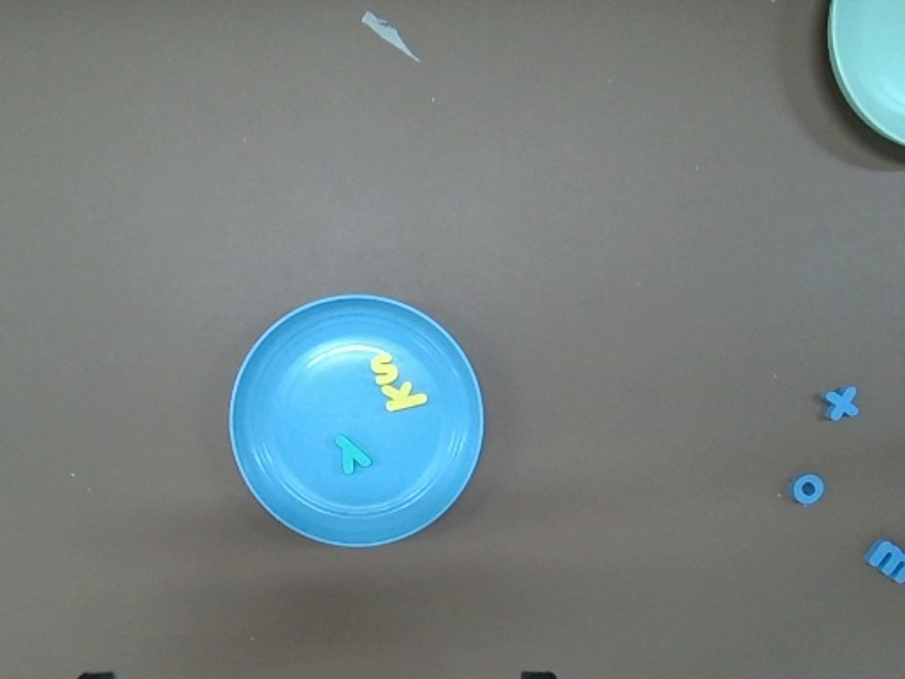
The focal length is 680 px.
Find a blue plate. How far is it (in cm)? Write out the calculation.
Location: (355, 405)
Edges: (231, 421), (482, 421)
Size in pixels = 482 - 231 = 251 px
True size ≈ 19.4 cm
Depth = focal length · true size / size in pixels = 680 · 19.4 / 251 = 52.6 cm
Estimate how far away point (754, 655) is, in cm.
57.4
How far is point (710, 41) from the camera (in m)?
0.517
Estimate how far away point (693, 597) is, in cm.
56.8
